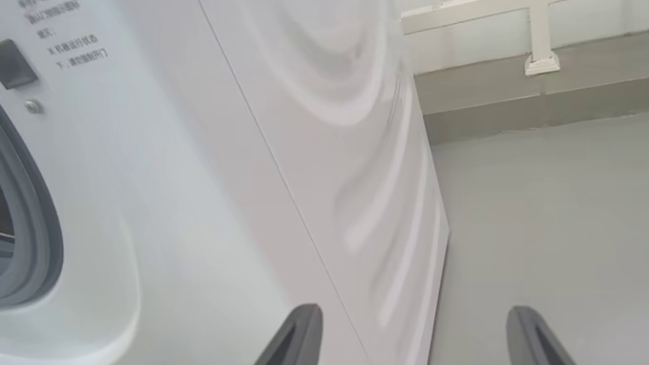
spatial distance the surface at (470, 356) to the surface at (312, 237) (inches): 14
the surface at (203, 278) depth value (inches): 12
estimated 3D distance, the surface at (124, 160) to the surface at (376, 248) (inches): 10
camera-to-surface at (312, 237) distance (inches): 13
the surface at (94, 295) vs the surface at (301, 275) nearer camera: surface at (301, 275)
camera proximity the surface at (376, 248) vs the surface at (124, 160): surface at (124, 160)
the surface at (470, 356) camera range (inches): 22
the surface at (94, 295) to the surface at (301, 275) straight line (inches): 7
